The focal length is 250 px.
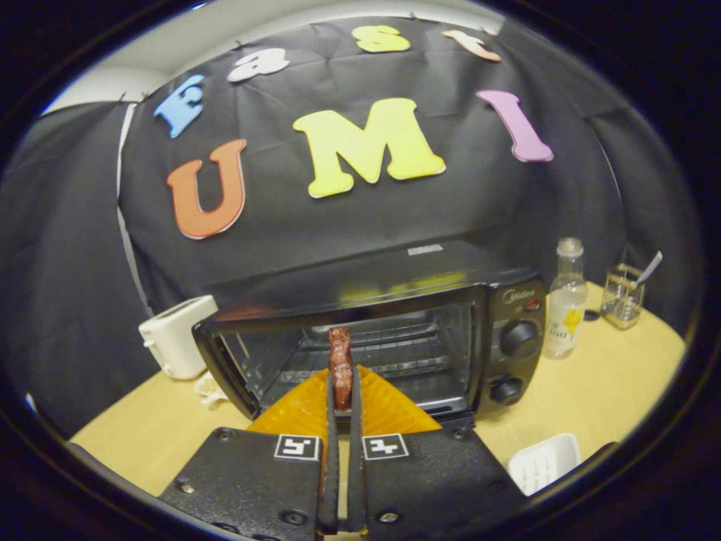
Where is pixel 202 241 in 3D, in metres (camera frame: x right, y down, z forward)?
(-0.461, -0.100, 0.595)

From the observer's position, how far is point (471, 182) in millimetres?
546

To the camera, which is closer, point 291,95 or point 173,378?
point 173,378

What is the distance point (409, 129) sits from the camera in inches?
20.90

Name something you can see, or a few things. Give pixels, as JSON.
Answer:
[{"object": "open electric oven", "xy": [382, 345]}, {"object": "bottle", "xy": [565, 309]}]

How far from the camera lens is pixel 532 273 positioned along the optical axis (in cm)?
16.4

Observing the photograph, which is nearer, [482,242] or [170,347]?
[170,347]

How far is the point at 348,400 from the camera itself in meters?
0.104

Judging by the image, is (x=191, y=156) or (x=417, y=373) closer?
(x=417, y=373)

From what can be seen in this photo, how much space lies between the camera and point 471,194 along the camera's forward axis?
1.818 feet

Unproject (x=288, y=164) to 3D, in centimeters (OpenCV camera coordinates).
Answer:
(-18.2, -31.5, 55.2)

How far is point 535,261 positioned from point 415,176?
438mm

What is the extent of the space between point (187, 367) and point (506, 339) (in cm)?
59.0

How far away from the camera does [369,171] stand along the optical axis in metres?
0.553

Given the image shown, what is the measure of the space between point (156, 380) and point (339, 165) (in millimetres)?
813

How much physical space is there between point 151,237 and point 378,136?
31.81 inches

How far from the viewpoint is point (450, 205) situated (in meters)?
0.566

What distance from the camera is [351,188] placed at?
0.560m
